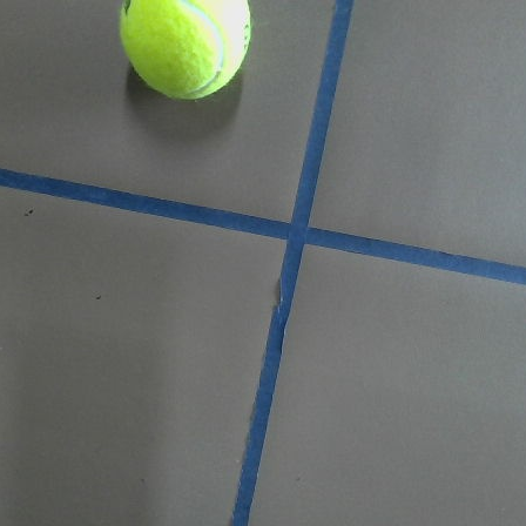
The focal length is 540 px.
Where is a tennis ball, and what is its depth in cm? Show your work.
Pixel: (184, 46)
Endpoints: (125, 49), (245, 49)
Apparent size = 245 - 125 = 120 px
Physical size ≈ 6.1 cm
Distance = focal length × physical size / apparent size = 540 × 6.1 / 120 = 27.4 cm
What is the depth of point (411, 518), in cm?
33.6
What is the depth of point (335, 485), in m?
0.335
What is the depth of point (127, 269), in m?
0.328
